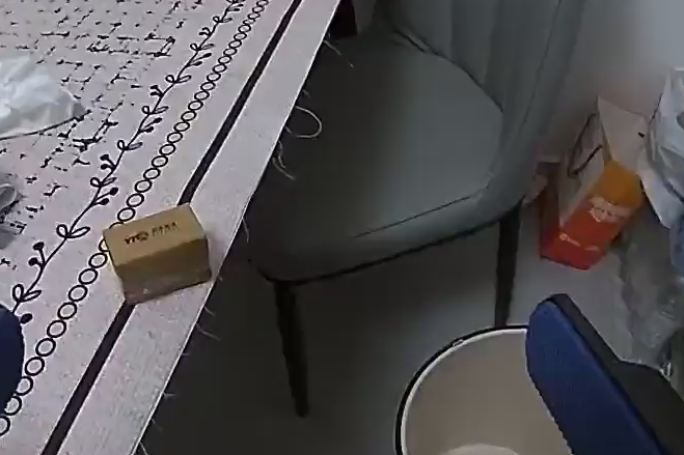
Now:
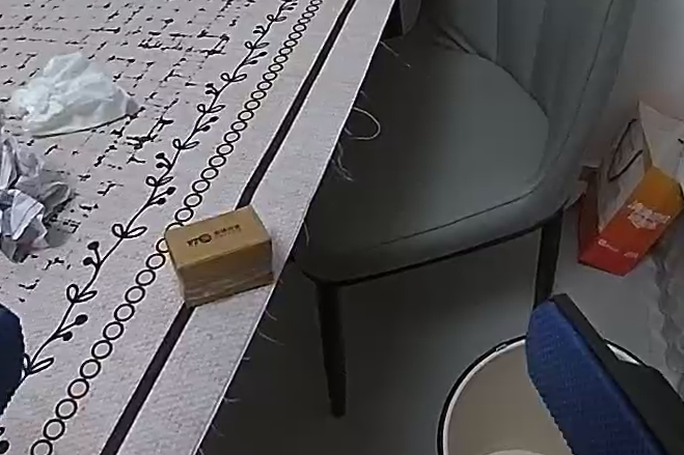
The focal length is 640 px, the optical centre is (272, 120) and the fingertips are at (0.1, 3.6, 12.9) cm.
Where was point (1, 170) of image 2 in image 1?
out of view
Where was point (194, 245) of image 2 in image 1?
[131, 243]
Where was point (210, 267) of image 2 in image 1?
[148, 265]
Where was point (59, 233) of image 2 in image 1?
[5, 235]
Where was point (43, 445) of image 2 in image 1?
out of view
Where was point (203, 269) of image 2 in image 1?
[141, 267]
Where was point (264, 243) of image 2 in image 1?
[199, 240]
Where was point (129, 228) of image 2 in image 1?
[73, 228]
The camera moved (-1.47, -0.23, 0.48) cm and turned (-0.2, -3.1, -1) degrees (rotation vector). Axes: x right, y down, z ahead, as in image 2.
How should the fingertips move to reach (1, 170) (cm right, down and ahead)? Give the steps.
Match in image 1: out of view, so can't triangulate
Estimated depth: about 33.1 cm
Right of the camera: about -15.0 cm
Down from the camera: about 2.8 cm
From the fingertips = (right, down, depth) - fingertips = (-15.0, 2.8, 33.1) - (0.1, 3.6, 12.9) = (-15.1, -0.8, 20.2) cm
Between the fingers? no
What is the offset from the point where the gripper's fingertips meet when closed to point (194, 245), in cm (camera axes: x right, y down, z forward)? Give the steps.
Match in image 1: (131, 243)
Lens distortion: too large to triangulate
Estimated depth: about 28.9 cm
Right of the camera = (x - centre x) * depth / focal length = (194 - 272) * 28.9 / 640 = -3.5 cm
Down from the camera = (y - centre y) * depth / focal length = (245 - 120) * 28.9 / 640 = 5.6 cm
From the fingertips = (right, down, depth) - fingertips = (-3.5, 5.6, 28.9) - (0.1, 3.6, 12.9) = (-3.6, 2.0, 16.0) cm
Between the fingers? no
